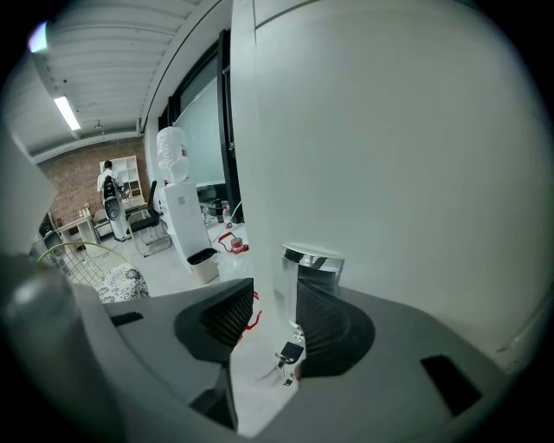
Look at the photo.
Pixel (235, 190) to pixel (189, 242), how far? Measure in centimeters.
66.6 cm
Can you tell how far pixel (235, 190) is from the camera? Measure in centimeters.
126.0 cm
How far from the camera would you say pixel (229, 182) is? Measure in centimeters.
119.7 cm
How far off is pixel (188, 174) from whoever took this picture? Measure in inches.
41.4 in
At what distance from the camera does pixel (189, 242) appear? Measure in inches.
41.8 in
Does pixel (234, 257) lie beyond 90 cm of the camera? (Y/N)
N
